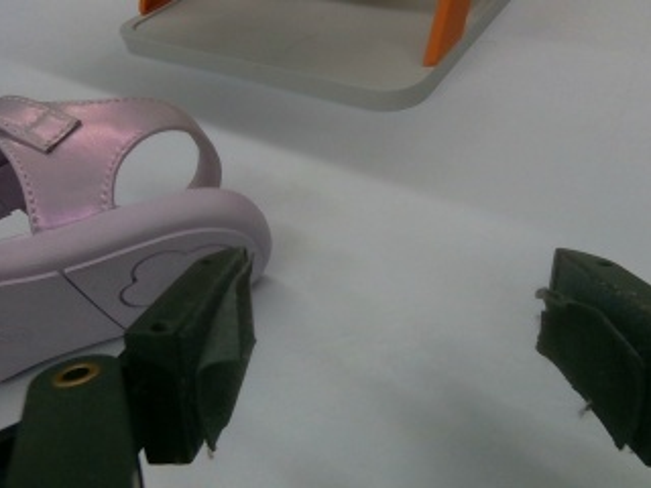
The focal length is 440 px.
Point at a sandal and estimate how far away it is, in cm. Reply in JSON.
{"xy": [35, 295], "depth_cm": 11.7}
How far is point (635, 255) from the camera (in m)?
0.158
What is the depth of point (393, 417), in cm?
13.1
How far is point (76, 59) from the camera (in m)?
0.316
